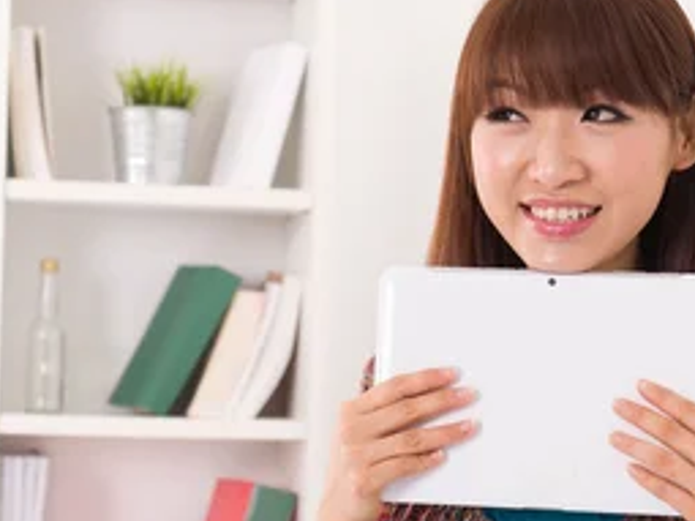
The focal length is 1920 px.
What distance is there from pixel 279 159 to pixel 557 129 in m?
1.74

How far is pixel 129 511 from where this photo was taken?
2.90 meters

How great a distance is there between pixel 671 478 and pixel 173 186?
1.68 m

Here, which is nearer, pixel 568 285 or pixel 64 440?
pixel 568 285

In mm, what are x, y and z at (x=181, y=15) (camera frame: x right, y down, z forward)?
(-255, -377, 2935)

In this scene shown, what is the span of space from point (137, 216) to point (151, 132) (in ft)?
0.69

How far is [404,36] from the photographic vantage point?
3.01m

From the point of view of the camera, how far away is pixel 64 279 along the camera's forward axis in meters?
2.88

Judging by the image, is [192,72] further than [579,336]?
Yes

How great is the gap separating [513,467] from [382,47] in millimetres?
1935

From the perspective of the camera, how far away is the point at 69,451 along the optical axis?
9.43ft

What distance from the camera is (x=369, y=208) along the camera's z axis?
9.82 ft

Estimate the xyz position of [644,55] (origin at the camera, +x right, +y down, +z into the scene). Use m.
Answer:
(0.18, -0.12, 1.15)

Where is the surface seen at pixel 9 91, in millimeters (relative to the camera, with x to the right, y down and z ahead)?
(-481, -241, 2705)

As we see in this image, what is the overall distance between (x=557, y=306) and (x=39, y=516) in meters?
1.68

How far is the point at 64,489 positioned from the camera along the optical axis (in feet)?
9.43

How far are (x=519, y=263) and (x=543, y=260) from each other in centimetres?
15

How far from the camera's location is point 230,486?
9.18 ft

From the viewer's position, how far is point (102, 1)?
2.91m

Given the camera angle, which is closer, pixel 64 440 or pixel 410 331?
pixel 410 331

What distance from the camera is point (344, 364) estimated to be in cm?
299
